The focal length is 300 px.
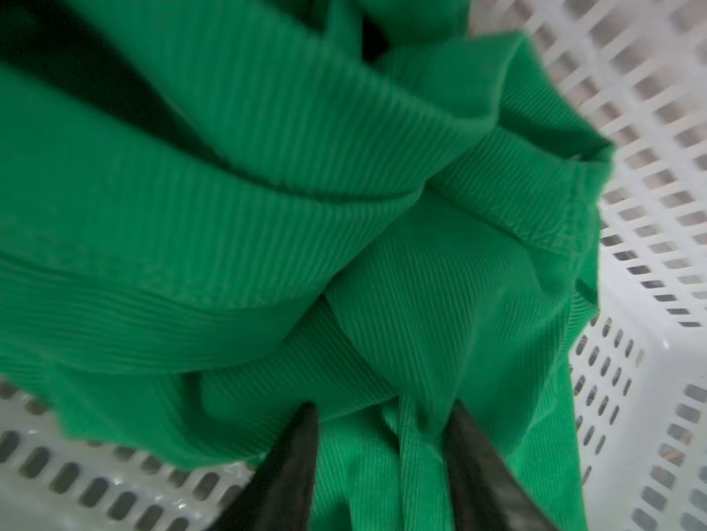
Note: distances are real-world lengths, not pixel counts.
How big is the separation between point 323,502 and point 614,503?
14.5 centimetres

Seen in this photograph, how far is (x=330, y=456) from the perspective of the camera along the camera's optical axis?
9.7 cm

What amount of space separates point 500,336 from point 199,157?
9.0cm

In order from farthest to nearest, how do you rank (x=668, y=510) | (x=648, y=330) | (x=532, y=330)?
1. (x=648, y=330)
2. (x=668, y=510)
3. (x=532, y=330)

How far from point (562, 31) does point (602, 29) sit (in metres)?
0.010

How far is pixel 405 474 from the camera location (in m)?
0.091

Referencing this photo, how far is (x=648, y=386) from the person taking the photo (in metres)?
0.142

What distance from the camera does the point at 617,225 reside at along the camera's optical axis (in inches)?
4.76

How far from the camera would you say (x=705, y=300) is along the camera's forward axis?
0.120m

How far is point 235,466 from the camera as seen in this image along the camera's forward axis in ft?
0.370

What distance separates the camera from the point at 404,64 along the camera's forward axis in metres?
0.068

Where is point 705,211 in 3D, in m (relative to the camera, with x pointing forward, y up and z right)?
(0.098, 0.019, 0.130)

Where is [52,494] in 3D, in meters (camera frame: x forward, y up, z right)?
(0.102, -0.065, -0.091)

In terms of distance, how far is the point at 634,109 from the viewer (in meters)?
0.089

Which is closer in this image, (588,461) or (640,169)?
(640,169)

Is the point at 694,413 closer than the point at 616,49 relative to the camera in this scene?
No

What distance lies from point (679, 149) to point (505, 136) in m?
0.073

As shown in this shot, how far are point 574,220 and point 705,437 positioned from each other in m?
0.134

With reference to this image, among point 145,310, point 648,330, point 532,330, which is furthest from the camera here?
point 648,330

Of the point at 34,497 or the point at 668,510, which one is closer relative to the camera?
the point at 34,497

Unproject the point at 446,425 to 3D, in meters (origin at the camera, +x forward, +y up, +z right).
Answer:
(0.081, -0.041, 0.026)

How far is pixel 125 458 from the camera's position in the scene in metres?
0.105

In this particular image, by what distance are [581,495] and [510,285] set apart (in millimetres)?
115
